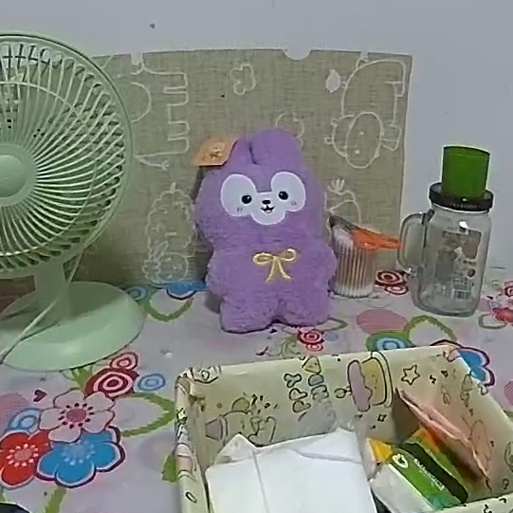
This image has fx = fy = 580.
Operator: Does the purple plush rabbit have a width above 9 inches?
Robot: no
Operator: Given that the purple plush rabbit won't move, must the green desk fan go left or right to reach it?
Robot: right
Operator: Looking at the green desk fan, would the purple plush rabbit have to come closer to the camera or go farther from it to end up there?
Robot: closer
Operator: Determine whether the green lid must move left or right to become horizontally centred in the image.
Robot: left
